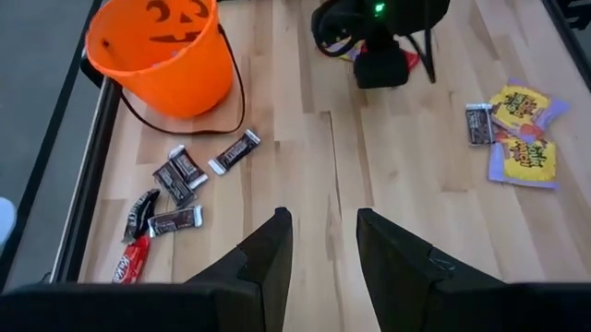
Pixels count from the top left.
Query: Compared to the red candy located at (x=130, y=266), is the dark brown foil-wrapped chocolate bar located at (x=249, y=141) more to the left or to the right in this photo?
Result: Right
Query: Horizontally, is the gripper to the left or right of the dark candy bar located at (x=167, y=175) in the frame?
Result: Right
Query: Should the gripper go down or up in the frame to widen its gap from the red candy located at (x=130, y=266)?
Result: Up
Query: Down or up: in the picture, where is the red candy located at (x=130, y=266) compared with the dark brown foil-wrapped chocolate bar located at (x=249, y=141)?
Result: Down
